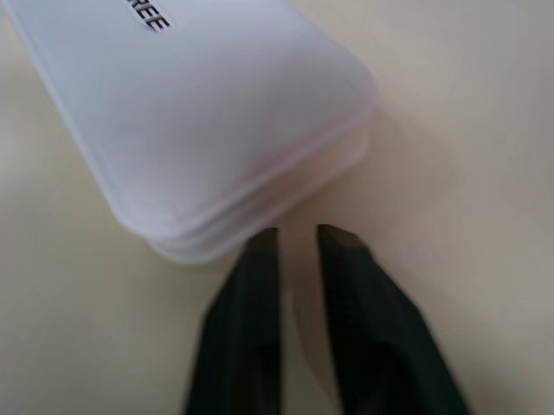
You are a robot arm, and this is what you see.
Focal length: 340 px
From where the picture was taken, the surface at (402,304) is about 0.07 m away.
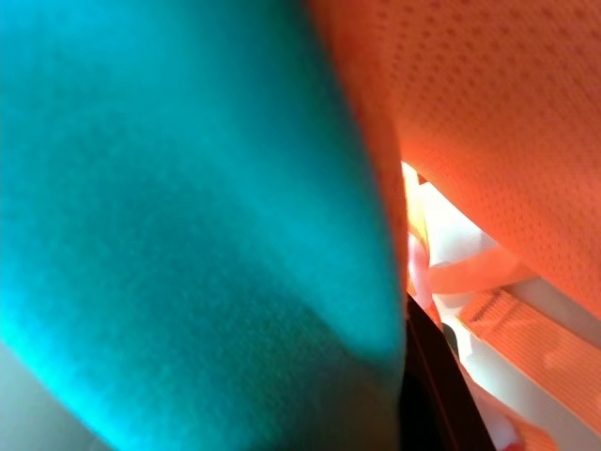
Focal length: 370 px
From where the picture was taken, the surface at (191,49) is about 0.05 m away.
